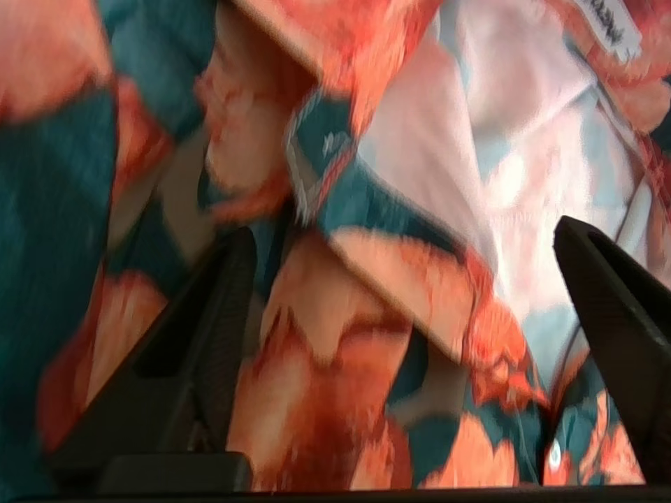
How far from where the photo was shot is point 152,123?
4.52 inches

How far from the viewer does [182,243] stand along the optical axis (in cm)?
12.1

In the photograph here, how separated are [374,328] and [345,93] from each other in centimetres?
6.6

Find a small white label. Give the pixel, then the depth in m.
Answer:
[606, 24], 0.218 m

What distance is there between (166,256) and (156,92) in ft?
0.134

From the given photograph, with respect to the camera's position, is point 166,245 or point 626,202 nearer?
point 166,245

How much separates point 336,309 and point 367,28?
8.0 centimetres

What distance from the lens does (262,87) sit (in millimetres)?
130

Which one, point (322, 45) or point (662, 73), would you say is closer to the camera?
point (322, 45)

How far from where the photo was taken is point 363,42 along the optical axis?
12.6 cm

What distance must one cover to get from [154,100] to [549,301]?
7.39 inches

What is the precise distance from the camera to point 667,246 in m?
0.270

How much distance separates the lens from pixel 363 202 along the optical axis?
0.135 metres

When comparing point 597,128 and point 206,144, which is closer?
point 206,144

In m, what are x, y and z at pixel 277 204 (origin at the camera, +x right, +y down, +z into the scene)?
(-0.017, -0.014, 0.137)

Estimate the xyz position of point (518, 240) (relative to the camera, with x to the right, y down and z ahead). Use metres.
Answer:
(0.090, -0.005, 0.215)

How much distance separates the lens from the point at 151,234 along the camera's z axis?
0.382 ft

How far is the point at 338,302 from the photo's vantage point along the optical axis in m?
0.130
